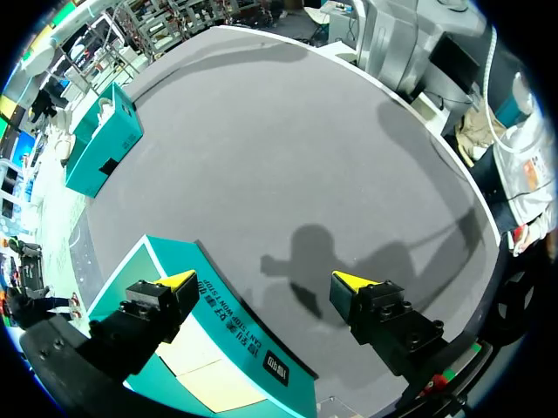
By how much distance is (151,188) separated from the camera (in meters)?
0.38

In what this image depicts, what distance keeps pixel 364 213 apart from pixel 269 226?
0.18m

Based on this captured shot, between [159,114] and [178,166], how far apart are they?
250 millimetres

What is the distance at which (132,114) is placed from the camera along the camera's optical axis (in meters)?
0.43

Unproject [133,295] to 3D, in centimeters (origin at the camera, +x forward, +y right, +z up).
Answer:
(5.5, -6.0, -3.7)

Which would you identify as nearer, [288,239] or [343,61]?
[288,239]

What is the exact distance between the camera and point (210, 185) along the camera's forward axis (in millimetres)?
358

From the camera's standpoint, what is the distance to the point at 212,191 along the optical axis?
0.35 metres

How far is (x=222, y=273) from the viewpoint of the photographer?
1.029 feet

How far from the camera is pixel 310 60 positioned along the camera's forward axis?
43.0cm

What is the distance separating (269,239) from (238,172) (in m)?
0.14

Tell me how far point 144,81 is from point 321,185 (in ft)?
3.00

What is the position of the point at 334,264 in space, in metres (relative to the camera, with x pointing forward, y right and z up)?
(0.295, 0.105, -0.096)

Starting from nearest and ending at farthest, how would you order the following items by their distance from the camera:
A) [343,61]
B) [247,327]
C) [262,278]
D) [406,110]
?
1. [247,327]
2. [262,278]
3. [406,110]
4. [343,61]

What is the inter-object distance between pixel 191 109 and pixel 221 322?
509 millimetres

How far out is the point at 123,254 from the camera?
0.35m

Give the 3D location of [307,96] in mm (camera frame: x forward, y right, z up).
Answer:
(388, 84, 277)

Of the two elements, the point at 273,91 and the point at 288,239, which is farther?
the point at 273,91

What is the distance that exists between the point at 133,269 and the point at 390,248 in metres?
0.43

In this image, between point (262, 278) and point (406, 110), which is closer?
point (262, 278)

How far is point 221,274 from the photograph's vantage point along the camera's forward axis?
314 millimetres

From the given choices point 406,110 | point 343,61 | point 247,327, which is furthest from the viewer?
point 343,61

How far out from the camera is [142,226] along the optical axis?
1.177 feet
